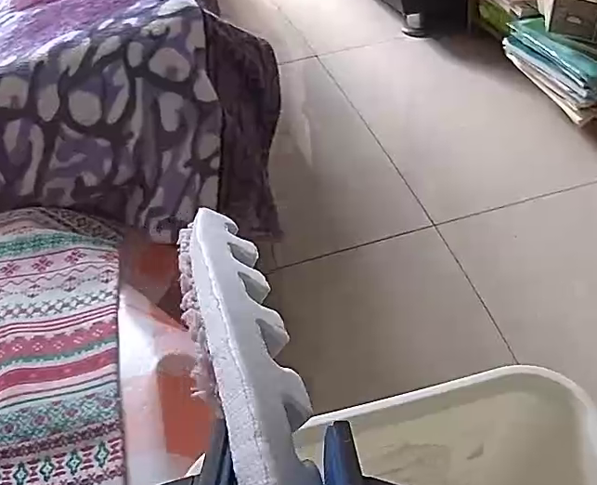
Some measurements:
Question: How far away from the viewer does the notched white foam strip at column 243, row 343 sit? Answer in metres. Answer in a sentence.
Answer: In camera coordinates, the notched white foam strip at column 243, row 343 has a depth of 0.126 m.

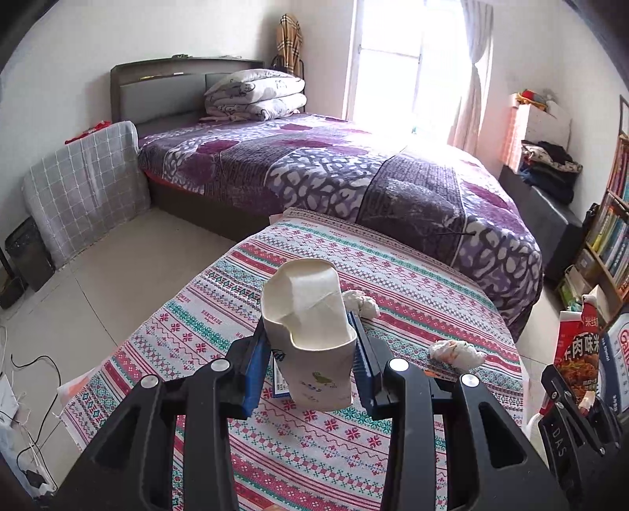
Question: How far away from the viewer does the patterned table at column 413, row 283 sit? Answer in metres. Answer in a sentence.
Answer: In camera coordinates, the patterned table at column 413, row 283 has a depth of 0.414 m.

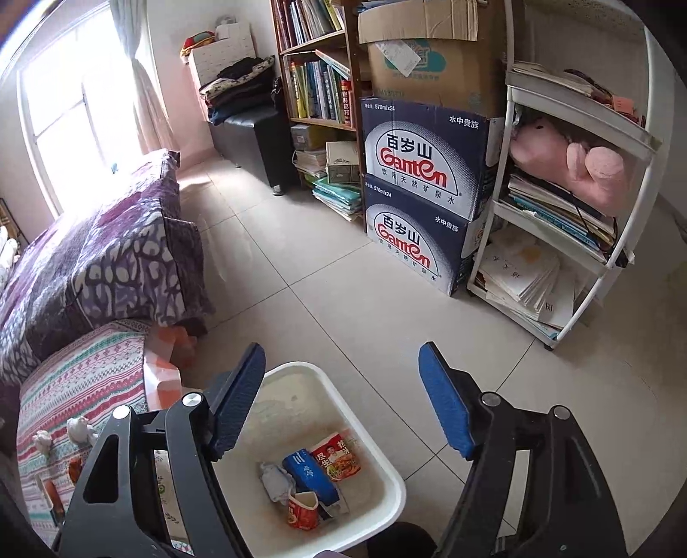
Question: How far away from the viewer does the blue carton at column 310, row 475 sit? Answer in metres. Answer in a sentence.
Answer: In camera coordinates, the blue carton at column 310, row 475 has a depth of 0.361 m.

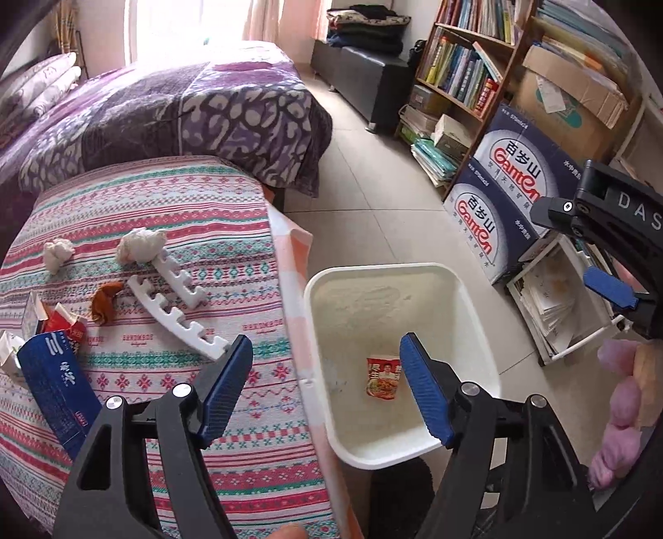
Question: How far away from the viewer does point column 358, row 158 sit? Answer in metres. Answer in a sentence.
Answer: In camera coordinates, point column 358, row 158 has a depth of 0.948 m.

